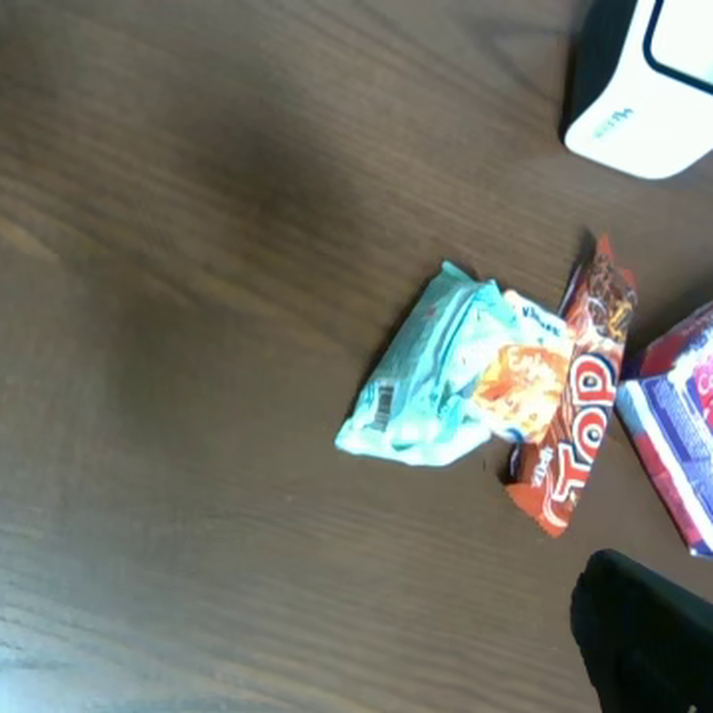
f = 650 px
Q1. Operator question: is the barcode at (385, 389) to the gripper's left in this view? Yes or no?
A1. No.

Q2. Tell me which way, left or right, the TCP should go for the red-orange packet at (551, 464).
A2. Right.

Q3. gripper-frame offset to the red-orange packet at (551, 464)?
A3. 15.7 centimetres right, 13.5 centimetres down and 22.0 centimetres forward.

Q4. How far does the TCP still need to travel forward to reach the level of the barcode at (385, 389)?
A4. 22.4 centimetres.

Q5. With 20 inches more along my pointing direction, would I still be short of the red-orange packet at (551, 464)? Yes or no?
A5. No.

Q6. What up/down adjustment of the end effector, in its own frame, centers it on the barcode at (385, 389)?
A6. 9.0 centimetres down.

